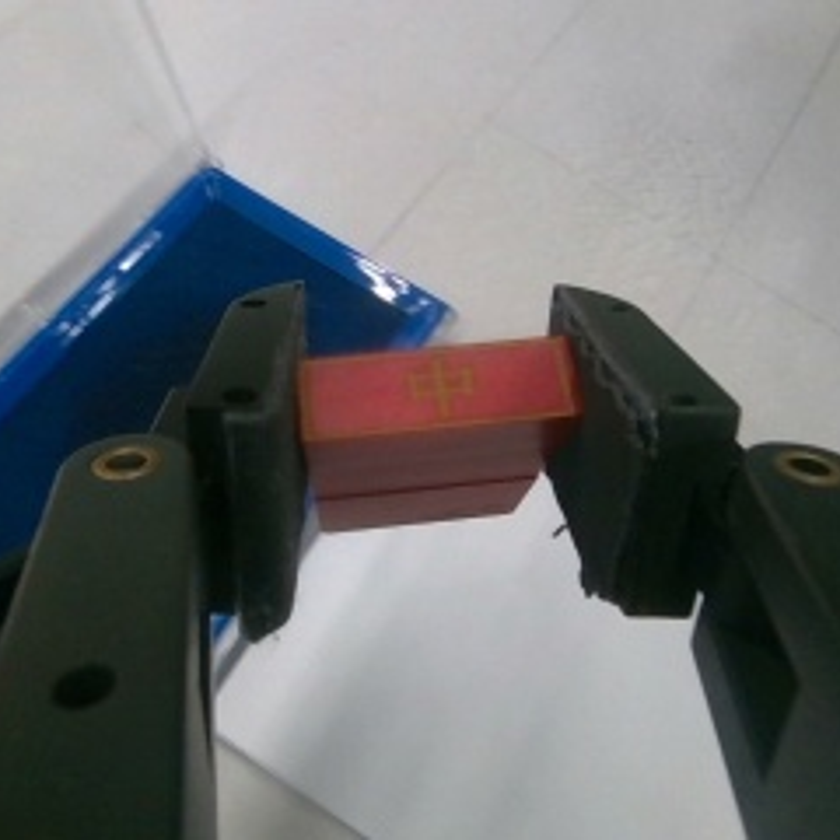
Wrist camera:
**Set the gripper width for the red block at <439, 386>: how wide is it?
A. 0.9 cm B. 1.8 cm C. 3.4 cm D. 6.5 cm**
C

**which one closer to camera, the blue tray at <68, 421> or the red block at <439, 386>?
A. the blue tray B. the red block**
B

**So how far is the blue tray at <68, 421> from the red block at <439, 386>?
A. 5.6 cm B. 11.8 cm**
B

